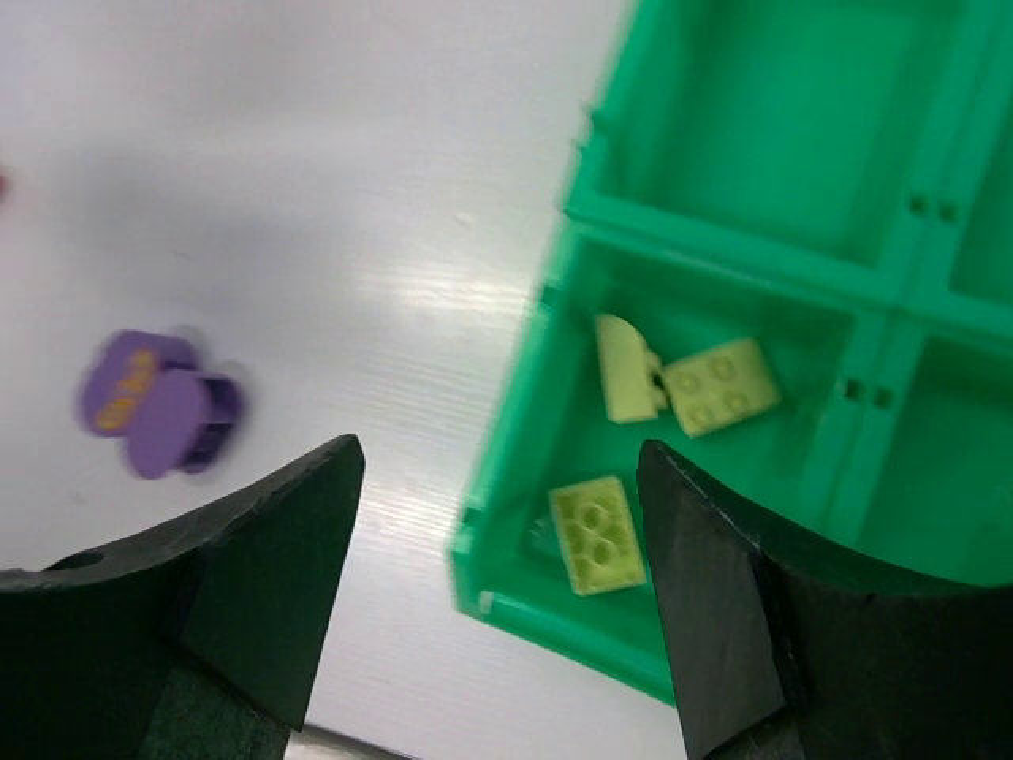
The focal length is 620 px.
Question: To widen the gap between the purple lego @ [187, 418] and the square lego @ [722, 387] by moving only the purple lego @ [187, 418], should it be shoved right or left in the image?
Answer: left

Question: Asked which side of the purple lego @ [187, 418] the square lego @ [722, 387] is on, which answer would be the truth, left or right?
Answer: right

